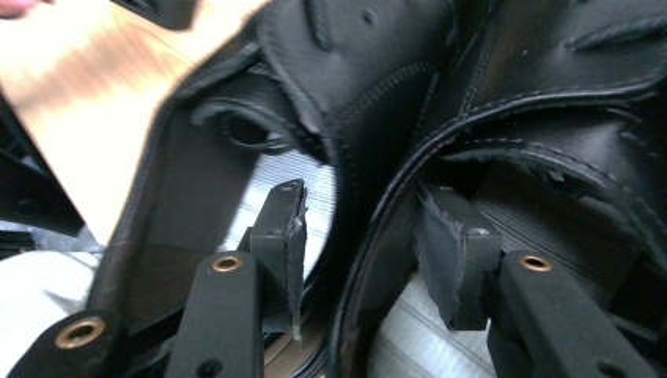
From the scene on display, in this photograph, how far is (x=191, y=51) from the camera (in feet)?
0.785

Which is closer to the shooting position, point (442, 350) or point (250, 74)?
point (250, 74)

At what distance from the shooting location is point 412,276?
16.2cm

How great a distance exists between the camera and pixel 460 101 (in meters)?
0.079

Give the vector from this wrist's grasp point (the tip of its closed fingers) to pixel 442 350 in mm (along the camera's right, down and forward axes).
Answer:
(40, 66, 40)

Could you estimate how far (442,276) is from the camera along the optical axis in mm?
83

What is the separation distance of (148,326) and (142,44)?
26.0cm

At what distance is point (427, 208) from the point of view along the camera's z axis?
90mm

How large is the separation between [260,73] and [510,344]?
0.317 ft

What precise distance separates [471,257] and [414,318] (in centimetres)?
9.8

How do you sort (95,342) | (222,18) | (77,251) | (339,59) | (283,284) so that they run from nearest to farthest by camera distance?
1. (95,342)
2. (283,284)
3. (339,59)
4. (222,18)
5. (77,251)

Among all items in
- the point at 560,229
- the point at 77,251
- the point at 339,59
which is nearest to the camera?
the point at 339,59

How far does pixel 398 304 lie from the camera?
0.531 feet

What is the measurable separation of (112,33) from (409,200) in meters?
0.295

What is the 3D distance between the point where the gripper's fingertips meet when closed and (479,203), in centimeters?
7.2

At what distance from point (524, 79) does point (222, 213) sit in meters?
0.151

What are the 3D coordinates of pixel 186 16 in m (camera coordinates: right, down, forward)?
(-0.073, -0.086, 0.169)

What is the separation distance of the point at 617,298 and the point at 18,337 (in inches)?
13.88

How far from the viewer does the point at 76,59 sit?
28.2 centimetres

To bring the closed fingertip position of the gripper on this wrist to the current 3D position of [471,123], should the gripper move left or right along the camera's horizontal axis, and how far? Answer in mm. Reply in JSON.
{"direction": "right", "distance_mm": 21}

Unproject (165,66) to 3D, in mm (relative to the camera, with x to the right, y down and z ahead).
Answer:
(-120, -88, 245)

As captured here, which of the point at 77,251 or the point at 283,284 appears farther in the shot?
the point at 77,251

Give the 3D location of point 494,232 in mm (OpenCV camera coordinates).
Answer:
(34, 9, 72)

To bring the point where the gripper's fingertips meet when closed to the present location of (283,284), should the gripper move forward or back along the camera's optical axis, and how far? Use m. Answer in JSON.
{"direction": "back", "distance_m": 0.037}

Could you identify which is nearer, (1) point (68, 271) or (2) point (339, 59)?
(2) point (339, 59)

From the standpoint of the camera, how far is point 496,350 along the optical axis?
0.072 m

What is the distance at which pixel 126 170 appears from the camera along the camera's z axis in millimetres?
239
